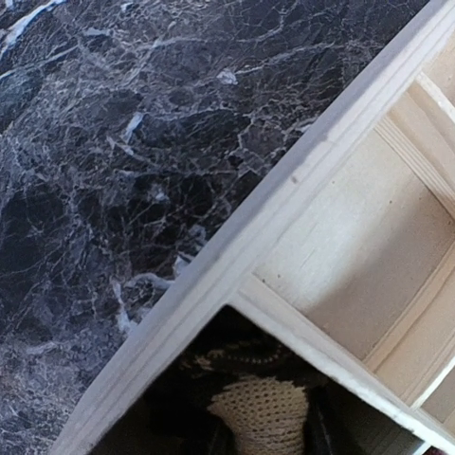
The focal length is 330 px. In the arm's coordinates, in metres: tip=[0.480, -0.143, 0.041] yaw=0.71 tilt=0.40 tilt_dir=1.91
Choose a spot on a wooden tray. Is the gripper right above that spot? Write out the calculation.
Wooden tray: at (280, 200)
Where the gripper would land: (268, 398)
Error right in the image ~ -0.001 m
Error up in the image ~ 0.059 m
Image right, in the arm's axes = (cos(yaw), sin(yaw)) = (cos(0.71), sin(0.71)) = (0.758, 0.652)
Image up, in the arm's axes = (-sin(yaw), cos(yaw)) = (-0.652, 0.758)
Move = error right * image right + error up * image up = -0.001 * (0.758, 0.652) + 0.059 * (-0.652, 0.758) = (-0.039, 0.044) m
New position = tip + move = (0.480, -0.143) + (-0.039, 0.044) = (0.441, -0.099) m
Length of the move = sqrt((-0.039)**2 + 0.044**2) = 0.059 m
Lined up (within 0.02 m)? 0.059 >= 0.02, so no
